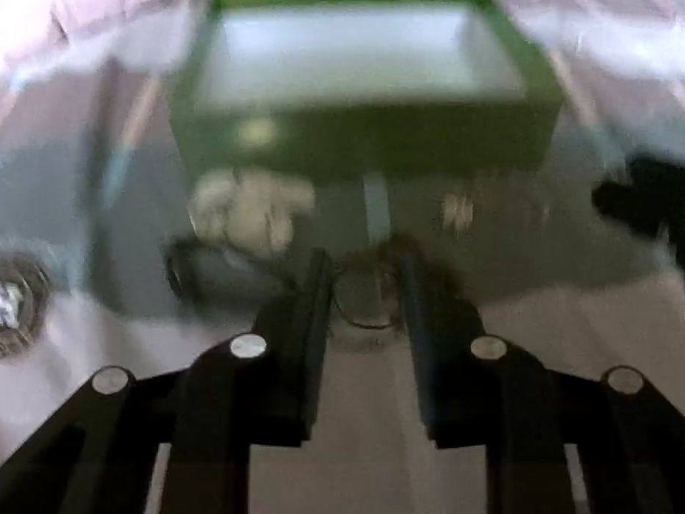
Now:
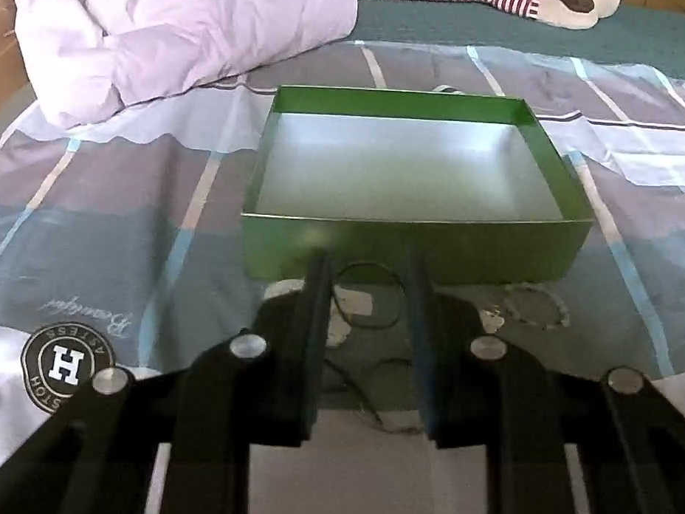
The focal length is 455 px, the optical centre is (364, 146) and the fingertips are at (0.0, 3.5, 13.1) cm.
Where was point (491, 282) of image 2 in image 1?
[458, 172]
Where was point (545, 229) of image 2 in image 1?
[513, 113]
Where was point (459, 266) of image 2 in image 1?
[418, 153]
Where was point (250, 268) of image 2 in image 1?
[189, 174]
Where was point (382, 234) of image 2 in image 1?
[334, 126]
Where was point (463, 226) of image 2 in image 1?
[423, 110]
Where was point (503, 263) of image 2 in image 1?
[467, 147]
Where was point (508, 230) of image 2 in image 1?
[473, 115]
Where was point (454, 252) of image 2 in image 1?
[409, 133]
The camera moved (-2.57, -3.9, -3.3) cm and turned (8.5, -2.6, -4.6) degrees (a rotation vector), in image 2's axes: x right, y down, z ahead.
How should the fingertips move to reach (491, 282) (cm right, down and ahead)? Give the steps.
In image 1: (458, 172)
Lens distortion: too large to triangulate
Estimated depth ≈ 35.7 cm
Right of the camera ≈ 10.5 cm
Down from the camera ≈ 11.4 cm
Offset = (right, down, depth) - fingertips = (10.5, 11.4, 35.7) - (0.0, 3.5, 13.1) = (10.5, 7.9, 22.6) cm
Would closing now pinch that exact spot? no
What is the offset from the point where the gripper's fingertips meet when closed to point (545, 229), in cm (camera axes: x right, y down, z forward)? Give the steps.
In image 1: (513, 113)
Lens distortion: too large to triangulate
Estimated depth ≈ 32.3 cm
Right of the camera ≈ 13.7 cm
Down from the camera ≈ 6.3 cm
Offset = (right, down, depth) - fingertips = (13.7, 6.3, 32.3) - (0.0, 3.5, 13.1) = (13.7, 2.8, 19.2) cm
Would closing now pinch that exact spot? no
